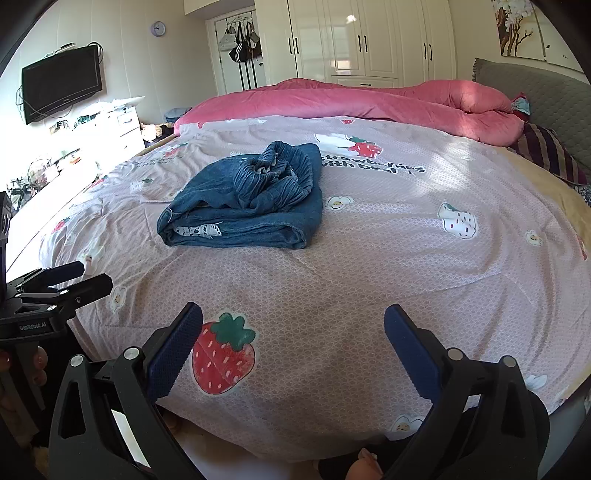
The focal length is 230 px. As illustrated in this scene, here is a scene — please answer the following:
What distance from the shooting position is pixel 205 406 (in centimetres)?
12.2

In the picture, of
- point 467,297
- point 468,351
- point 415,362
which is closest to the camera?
point 415,362

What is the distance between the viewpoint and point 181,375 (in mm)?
137

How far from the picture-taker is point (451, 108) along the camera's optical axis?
1.959ft

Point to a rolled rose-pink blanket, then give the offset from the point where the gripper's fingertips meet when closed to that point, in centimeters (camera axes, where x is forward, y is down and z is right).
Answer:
(369,102), offset (49.3, -51.1, 25.7)

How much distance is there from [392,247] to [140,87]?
8.664 feet

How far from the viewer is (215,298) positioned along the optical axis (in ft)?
0.592

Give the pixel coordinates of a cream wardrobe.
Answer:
(369,41)

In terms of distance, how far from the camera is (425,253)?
18.4 centimetres

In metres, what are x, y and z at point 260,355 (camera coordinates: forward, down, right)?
(0.145, 0.079, -0.023)

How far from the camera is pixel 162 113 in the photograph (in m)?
1.937

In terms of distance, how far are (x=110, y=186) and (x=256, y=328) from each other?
629 mm

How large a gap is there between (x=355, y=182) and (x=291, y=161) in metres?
0.102

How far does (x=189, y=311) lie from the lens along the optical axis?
0.094 meters

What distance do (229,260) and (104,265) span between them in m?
0.206

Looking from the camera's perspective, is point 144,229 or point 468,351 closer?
point 468,351

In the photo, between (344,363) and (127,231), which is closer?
(344,363)

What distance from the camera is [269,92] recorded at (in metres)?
0.781

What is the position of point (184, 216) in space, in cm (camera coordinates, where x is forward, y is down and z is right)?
(22.5, -2.9, -11.8)
